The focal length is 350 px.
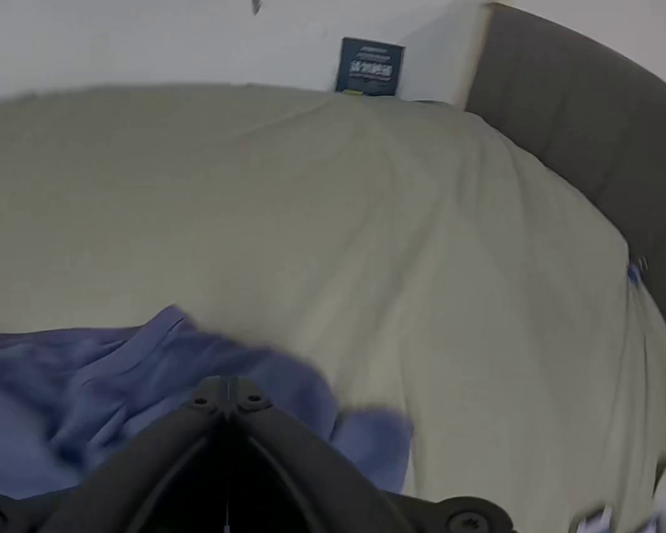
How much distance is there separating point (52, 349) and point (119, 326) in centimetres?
6.0

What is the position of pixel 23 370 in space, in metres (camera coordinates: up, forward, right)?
(-0.089, 0.189, -0.227)

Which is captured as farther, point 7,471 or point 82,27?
point 82,27

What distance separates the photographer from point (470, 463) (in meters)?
0.257

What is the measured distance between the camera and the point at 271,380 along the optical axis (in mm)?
251

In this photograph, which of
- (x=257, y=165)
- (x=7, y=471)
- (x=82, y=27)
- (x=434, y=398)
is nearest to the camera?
(x=7, y=471)

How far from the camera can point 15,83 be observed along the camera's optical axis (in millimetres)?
555

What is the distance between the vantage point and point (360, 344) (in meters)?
0.304

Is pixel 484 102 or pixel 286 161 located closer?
pixel 286 161

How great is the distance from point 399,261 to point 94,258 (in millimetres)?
314

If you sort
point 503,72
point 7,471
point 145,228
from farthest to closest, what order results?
point 503,72 > point 145,228 > point 7,471

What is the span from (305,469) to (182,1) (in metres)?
0.871

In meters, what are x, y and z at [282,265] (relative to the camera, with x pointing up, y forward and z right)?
(0.000, 0.340, -0.048)

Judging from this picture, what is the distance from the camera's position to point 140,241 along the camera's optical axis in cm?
31.1

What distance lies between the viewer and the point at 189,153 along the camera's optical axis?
435mm

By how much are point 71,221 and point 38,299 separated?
10.7cm

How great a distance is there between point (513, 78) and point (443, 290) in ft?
2.237

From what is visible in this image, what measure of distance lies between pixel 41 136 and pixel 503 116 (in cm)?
98.0

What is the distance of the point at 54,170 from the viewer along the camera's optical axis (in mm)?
344

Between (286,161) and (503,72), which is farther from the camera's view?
(503,72)

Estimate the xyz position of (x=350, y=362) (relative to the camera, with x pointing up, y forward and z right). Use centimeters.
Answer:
(-7.9, 29.0, 1.7)

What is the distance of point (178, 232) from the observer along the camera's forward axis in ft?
1.092

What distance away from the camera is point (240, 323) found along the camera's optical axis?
28.5 cm
